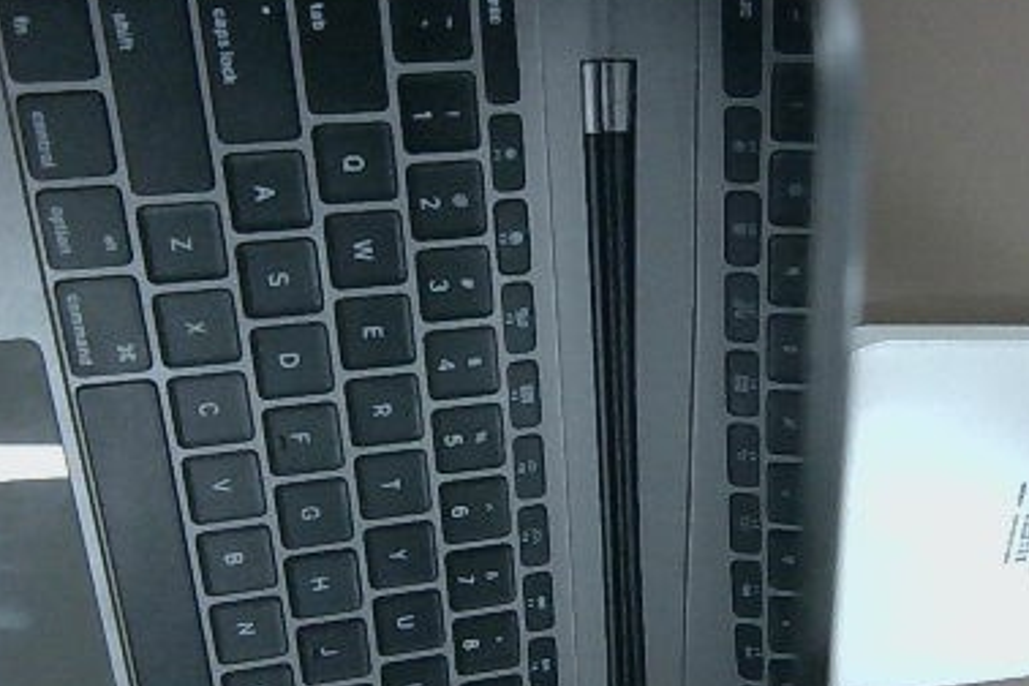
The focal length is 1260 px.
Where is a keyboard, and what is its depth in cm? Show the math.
Location: (287, 205)
Edges: (100, 515), (549, 430)
Span in the image = √((549 − 100)² + (515 − 430)²) = 457 px
True span ≈ 10.8 cm
Distance = focal length × true span / span in the image = 1260 × 10.8 / 457 = 29.8 cm
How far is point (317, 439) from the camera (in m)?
0.304
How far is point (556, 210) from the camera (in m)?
0.308
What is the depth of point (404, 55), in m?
0.286
